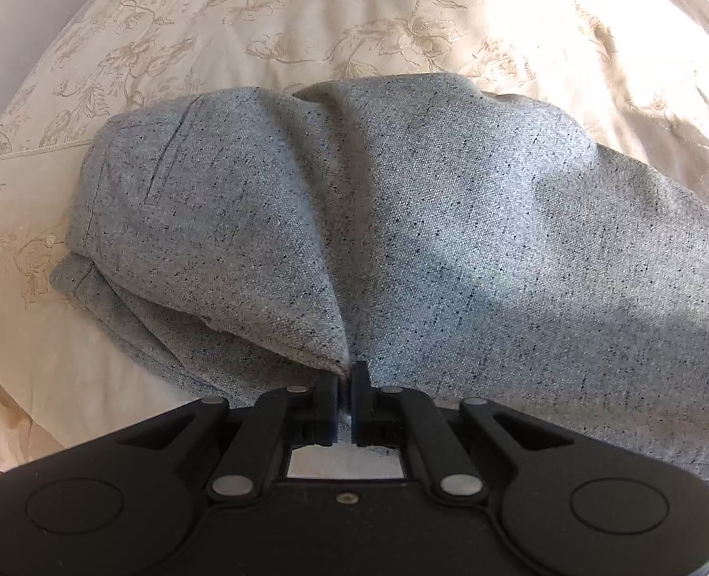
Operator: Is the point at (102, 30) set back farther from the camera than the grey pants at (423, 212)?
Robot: Yes
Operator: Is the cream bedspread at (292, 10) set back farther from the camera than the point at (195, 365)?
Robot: Yes
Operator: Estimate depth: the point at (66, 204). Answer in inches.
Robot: Around 11.3 in.
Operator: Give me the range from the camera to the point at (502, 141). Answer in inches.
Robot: 6.5 in.
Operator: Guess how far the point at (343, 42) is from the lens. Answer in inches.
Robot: I'd say 10.8 in.
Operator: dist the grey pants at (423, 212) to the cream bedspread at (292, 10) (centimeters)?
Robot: Roughly 28.3 cm.
